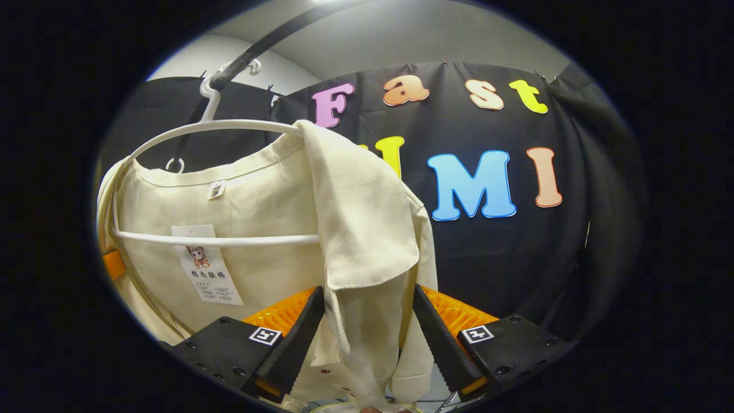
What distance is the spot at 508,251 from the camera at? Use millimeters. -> 573 millimeters
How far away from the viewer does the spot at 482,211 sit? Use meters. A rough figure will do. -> 0.62 meters
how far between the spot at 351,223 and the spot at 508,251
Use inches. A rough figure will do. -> 31 inches
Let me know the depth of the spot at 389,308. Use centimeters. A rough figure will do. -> 14 centimeters
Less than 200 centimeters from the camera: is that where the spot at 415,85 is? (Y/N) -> Y
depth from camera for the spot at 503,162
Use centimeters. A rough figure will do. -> 58 centimeters
